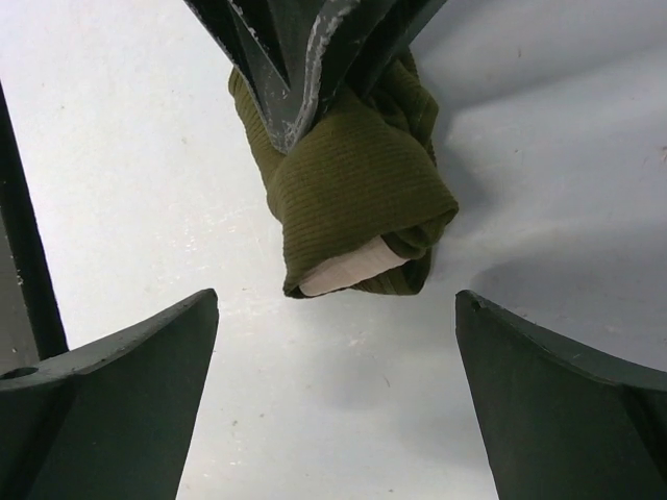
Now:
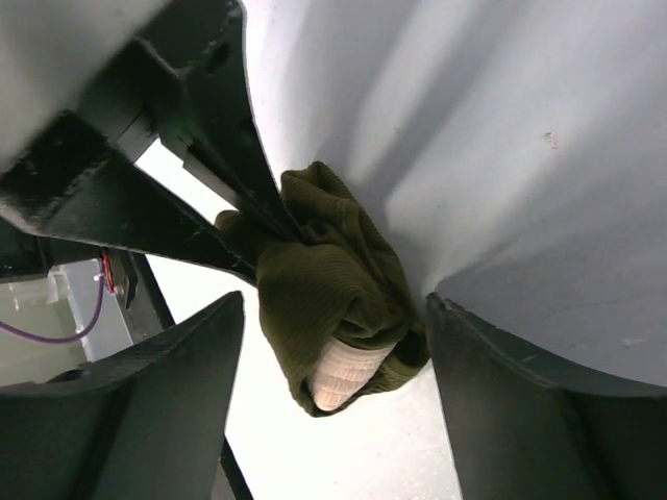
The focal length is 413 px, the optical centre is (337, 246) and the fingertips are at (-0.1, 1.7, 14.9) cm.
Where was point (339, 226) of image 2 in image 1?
[411, 115]
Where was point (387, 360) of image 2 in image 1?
[391, 270]
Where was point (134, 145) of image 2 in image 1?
out of view
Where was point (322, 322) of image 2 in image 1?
[405, 217]
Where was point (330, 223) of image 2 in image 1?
[401, 106]
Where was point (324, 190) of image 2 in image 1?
[402, 64]
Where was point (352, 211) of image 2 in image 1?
[432, 109]
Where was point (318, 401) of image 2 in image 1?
[306, 283]
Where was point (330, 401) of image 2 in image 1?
[318, 288]
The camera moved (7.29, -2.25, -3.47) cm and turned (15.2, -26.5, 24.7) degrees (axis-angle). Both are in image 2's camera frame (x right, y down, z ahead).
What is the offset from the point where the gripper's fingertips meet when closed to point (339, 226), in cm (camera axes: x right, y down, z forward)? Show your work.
In image 1: (411, 115)
Lens distortion: small
With the camera's turn undone = (411, 115) rotated by (-15.2, 26.5, -24.7) degrees = (574, 150)
Shift in x = 574 - 339 = 235 px
Pixels from centre = 574 - 337 = 237 px
Depth = (focal length * move right - pixels from centre * move ahead) / shift = (413 * 7.29 - 237 * (-3.47)) / 235 = (3010.77 - (-822.39)) / 235 = 3833.16 / 235 = 16.3 cm
Right of the camera = (x - centre x) * depth / focal length = (339 - 337) * 16.3 / 413 = 0.1 cm
Down from the camera = (y - centre y) * depth / focal length = (226 - 246) * 16.3 / 413 = -0.8 cm
Offset = (right, down, depth) - fingertips = (0.1, -0.8, 16.3) - (-0.1, 1.7, 14.9) = (0.2, -2.5, 1.4) cm
Is that point where the fingertips would close? no
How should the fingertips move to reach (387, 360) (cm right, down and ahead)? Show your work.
In image 1: (391, 270)
Lens distortion: small
With the camera's turn undone = (391, 270) rotated by (-15.2, 26.5, -24.7) degrees = (653, 319)
Shift in x = 653 - 387 = 266 px
Pixels from centre = 653 - 337 = 316 px
Depth = (focal length * move right - pixels from centre * move ahead) / shift = (413 * 7.29 - 316 * (-3.47)) / 266 = (3010.77 - (-1096.52)) / 266 = 4107.29 / 266 = 15.4 cm
Right of the camera = (x - centre x) * depth / focal length = (387 - 337) * 15.4 / 413 = 1.9 cm
Down from the camera = (y - centre y) * depth / focal length = (360 - 246) * 15.4 / 413 = 4.3 cm
Offset = (right, down, depth) - fingertips = (1.9, 4.3, 15.4) - (-0.1, 1.7, 14.9) = (2.0, 2.6, 0.5) cm
Is that point where the fingertips would close? no
